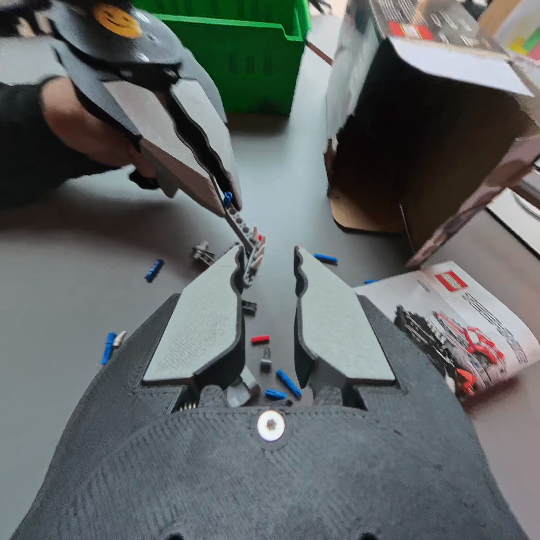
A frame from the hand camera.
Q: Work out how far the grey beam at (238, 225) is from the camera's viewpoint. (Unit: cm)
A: 15.4cm
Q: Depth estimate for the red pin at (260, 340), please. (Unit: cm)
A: 18.9cm
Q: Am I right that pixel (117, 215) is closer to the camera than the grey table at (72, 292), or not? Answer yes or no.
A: no
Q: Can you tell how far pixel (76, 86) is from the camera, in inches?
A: 5.1in
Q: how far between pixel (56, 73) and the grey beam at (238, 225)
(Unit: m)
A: 0.507m
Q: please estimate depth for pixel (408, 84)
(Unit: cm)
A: 27.6cm
